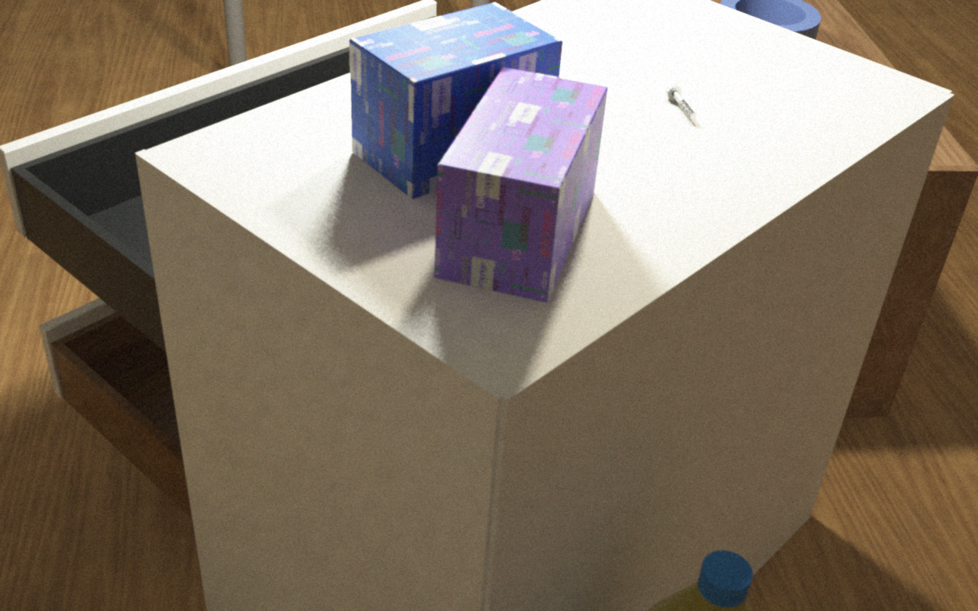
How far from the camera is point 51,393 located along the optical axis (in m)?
1.198

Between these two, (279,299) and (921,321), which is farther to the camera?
(921,321)

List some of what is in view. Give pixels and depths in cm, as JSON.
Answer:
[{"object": "bolt", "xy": [676, 95], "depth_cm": 79.1}]

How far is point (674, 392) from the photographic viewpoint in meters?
0.694

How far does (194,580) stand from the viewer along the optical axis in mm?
1014

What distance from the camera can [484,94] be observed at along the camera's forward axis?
0.667 m

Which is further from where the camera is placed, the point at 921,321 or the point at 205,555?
the point at 921,321

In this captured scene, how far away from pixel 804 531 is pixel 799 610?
0.099 m

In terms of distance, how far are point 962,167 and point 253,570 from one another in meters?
0.737

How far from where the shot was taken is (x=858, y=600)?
103.8 cm

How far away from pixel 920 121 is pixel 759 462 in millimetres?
291

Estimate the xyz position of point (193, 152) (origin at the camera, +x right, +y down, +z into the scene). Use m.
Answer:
(-0.187, -0.097, 0.706)

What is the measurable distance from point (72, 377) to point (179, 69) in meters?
0.935

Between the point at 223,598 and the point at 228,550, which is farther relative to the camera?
the point at 223,598

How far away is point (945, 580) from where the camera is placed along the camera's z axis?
1.064m

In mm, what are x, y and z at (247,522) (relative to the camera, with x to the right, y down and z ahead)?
(-179, 161, 829)

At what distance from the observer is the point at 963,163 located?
1.062m

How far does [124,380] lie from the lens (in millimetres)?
1071
